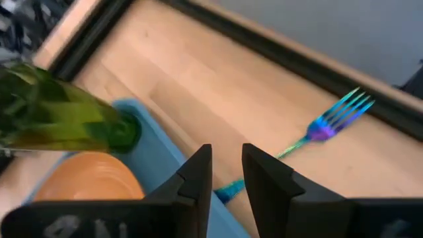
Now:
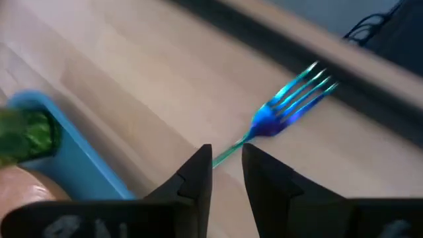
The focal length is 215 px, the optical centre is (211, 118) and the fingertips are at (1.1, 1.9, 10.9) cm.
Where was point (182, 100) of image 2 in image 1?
[250, 113]
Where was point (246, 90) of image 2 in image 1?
[302, 108]
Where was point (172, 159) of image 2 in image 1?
[236, 158]
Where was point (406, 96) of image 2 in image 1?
out of view
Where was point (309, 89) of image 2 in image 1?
[351, 108]
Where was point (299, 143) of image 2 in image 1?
[344, 148]
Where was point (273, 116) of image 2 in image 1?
[322, 127]
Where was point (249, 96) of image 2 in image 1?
[304, 113]
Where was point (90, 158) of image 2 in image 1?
[172, 152]
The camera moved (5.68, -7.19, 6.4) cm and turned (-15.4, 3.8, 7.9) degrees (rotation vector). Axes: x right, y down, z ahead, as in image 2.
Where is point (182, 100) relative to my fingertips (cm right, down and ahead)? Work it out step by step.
Same point in image 1: (250, 113)
Lens distortion: small
With the camera's turn undone = (250, 113) rotated by (15.4, -3.8, -7.9) degrees = (232, 49)
Disparity in y = 49 - 100 = -51 px
Pixels from centre = 49 - 118 = -69 px
Depth = (focal length * move down - pixels from centre * move ahead) / disparity = (215 * (-7.19) - (-69) * 6.4) / (-51) = (-1545.85 - (-441.6)) / (-51) = -1104.25 / (-51) = 21.7 cm
Right of the camera = (x - centre x) * depth / focal length = (182 - 211) * 21.7 / 215 = -2.9 cm
Down from the camera = (y - centre y) * depth / focal length = (100 - 118) * 21.7 / 215 = -1.8 cm
From the fingertips = (right, down, depth) - fingertips = (-2.9, -1.8, 21.7) - (1.1, 1.9, 10.9) = (-4.0, -3.7, 10.8) cm
Is that point where the fingertips would close? no
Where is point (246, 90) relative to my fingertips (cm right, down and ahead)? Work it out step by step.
Same point in image 1: (302, 108)
Lens distortion: small
With the camera's turn undone = (302, 108) rotated by (15.4, -3.8, -7.9) degrees = (284, 37)
Disparity in y = 37 - 90 = -53 px
Pixels from centre = 37 - 118 = -81 px
Depth = (focal length * move down - pixels from centre * move ahead) / disparity = (215 * (-7.19) - (-81) * 6.4) / (-53) = (-1545.85 - (-518.4)) / (-53) = -1027.45 / (-53) = 19.4 cm
Right of the camera = (x - centre x) * depth / focal length = (246 - 211) * 19.4 / 215 = 3.2 cm
Down from the camera = (y - centre y) * depth / focal length = (90 - 118) * 19.4 / 215 = -2.5 cm
From the fingertips = (right, down, depth) - fingertips = (3.2, -2.5, 19.4) - (1.1, 1.9, 10.9) = (2.1, -4.4, 8.5) cm
Is that point where the fingertips would close? no
